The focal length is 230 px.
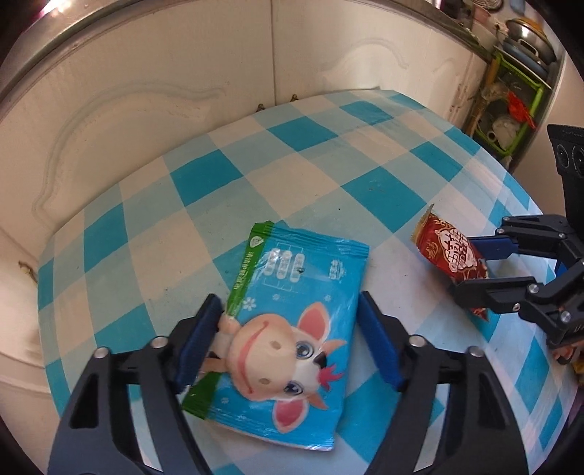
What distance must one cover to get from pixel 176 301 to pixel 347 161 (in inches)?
7.04

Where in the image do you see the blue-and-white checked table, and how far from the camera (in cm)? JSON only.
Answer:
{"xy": [329, 190], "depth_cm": 17.1}

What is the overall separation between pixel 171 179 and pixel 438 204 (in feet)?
0.800

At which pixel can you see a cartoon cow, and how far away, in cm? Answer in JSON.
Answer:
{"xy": [268, 359], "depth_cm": 9.5}

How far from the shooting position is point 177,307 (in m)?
0.121

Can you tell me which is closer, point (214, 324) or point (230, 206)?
point (214, 324)

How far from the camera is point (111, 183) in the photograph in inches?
7.42

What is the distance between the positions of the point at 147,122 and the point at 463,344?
1.084 ft

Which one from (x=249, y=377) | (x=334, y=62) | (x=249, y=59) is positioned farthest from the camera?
(x=334, y=62)

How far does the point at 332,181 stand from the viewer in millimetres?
176

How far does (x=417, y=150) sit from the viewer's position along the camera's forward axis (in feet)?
0.684

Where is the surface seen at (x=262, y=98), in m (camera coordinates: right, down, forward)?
(-0.032, -0.175, 0.239)

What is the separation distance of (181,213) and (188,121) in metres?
0.121

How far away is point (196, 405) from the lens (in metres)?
0.082

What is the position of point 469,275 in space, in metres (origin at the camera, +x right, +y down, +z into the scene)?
(0.107, 0.021, 0.099)

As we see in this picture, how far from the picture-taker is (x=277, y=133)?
8.55 inches

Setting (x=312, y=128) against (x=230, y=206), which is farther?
(x=312, y=128)

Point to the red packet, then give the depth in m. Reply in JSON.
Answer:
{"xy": [451, 252], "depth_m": 0.106}

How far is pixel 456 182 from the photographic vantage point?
18.3 cm

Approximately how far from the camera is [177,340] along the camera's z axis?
7.4 cm
